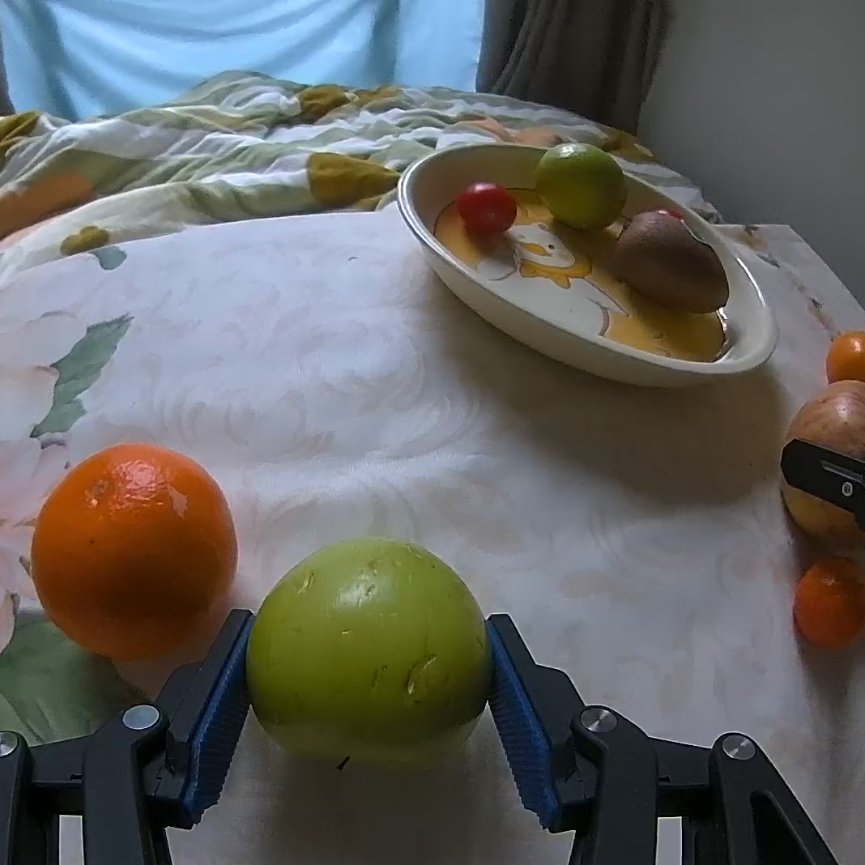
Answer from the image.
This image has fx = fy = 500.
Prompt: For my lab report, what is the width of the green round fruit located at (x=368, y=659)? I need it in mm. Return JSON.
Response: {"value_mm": 48}

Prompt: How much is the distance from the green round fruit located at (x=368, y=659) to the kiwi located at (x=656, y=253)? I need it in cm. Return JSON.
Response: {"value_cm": 22}

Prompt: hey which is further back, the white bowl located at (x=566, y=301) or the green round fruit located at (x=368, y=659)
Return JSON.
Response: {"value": "white bowl"}

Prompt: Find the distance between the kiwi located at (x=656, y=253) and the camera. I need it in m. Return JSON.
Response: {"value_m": 0.19}

